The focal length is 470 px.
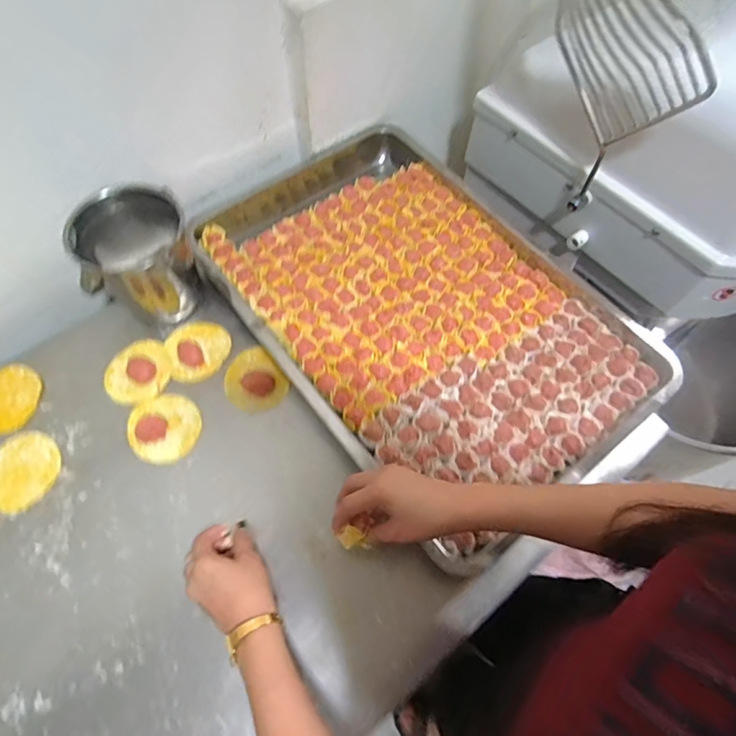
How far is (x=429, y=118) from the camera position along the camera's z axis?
0.859 metres

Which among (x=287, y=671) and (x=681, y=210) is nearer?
(x=287, y=671)

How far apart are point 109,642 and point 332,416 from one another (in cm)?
31.1

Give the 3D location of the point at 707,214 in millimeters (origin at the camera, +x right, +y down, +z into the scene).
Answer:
(426, -193, 596)

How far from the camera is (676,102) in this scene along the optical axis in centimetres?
52.3

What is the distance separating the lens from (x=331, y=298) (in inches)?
24.53

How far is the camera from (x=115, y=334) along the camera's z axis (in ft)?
2.075

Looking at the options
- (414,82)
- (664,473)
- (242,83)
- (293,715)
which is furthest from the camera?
(664,473)

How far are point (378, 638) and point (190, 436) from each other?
0.306m

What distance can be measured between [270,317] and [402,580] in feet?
1.149

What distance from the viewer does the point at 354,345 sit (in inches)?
23.46

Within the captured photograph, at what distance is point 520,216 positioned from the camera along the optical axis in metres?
0.820

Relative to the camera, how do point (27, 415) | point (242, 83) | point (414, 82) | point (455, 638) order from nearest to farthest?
point (455, 638), point (27, 415), point (242, 83), point (414, 82)

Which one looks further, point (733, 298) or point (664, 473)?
point (664, 473)

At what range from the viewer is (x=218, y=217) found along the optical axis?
0.704m

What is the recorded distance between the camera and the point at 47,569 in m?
0.494

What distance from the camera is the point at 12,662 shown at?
45.8 centimetres

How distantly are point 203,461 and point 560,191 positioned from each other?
0.636 meters

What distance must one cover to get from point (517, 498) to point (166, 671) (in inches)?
14.65

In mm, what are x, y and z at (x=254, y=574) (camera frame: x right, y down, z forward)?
(-107, 195, 448)

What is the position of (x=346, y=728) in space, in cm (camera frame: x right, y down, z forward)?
(-2.0, 33.3, 43.9)

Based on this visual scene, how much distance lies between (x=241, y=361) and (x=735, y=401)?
96.0 cm

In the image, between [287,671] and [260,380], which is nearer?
[287,671]
